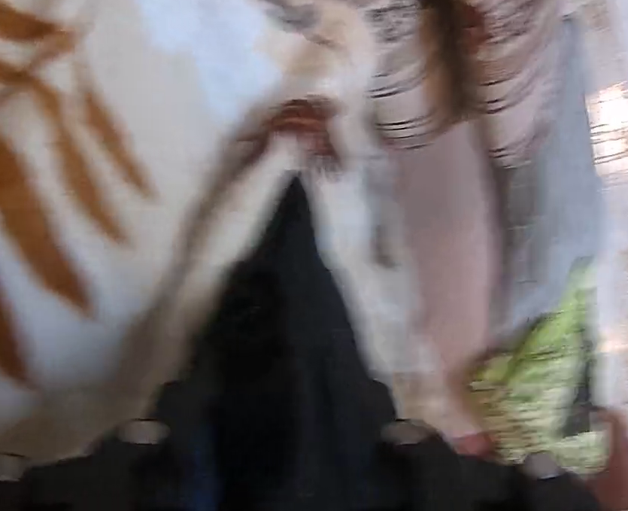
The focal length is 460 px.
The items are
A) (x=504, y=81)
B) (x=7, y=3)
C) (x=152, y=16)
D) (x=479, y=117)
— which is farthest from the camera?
(x=479, y=117)

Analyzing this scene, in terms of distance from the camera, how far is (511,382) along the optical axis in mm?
797

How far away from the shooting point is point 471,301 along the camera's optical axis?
81.6cm

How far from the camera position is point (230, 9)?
7.04 inches

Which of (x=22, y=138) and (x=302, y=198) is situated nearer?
(x=22, y=138)

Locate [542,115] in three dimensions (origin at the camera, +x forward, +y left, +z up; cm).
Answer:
(49.1, -27.8, 16.2)

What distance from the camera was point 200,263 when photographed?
0.12 meters

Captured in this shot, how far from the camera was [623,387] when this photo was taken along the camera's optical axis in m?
1.12

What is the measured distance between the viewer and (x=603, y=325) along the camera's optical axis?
1073 millimetres

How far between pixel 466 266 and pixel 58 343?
0.78m

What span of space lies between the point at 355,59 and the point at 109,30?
7.19 inches

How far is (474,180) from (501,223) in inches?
3.79

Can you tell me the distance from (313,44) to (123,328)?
18.9 cm

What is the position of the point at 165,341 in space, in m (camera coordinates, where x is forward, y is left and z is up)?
(0.114, 0.038, -0.022)

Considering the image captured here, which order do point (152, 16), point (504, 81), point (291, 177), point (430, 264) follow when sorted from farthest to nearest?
point (430, 264) → point (504, 81) → point (291, 177) → point (152, 16)

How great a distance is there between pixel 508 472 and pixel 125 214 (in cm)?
10.4

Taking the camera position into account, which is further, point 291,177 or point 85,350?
point 291,177

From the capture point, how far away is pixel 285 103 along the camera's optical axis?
18.6 centimetres

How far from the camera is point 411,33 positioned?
393 millimetres

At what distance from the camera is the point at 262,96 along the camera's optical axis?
18.7 cm

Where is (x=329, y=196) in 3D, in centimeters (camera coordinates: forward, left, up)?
(29.8, -1.0, 3.8)

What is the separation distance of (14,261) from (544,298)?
0.88 meters

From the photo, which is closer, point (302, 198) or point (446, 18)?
point (302, 198)
